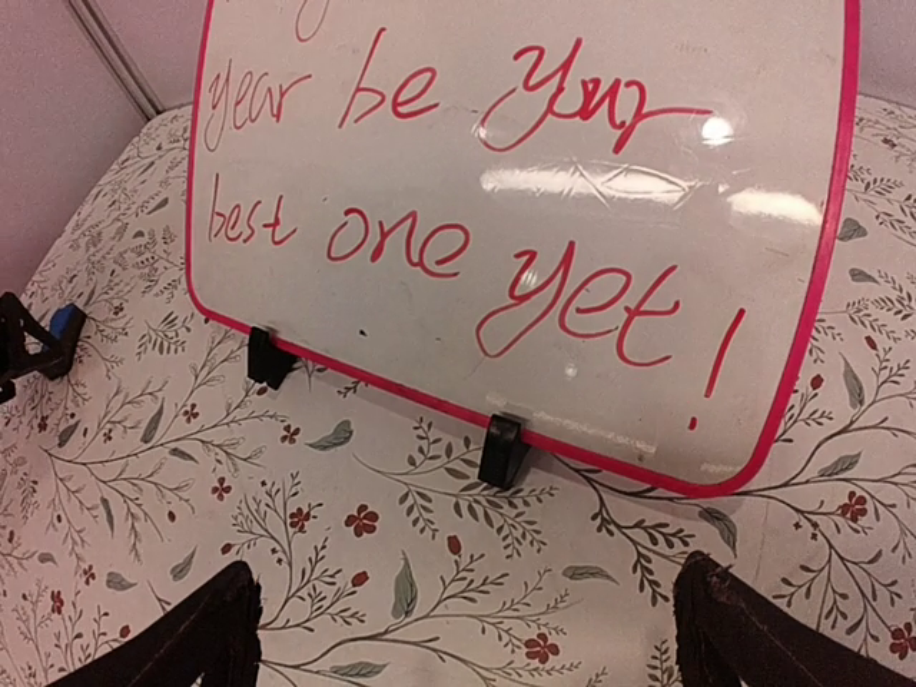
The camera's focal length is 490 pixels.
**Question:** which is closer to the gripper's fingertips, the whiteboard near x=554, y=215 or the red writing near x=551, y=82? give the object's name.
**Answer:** whiteboard

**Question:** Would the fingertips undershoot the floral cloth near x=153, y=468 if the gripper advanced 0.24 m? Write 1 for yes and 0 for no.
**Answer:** 0

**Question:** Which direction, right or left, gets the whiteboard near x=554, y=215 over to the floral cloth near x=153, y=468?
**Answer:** left

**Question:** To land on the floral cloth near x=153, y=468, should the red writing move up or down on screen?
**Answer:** down

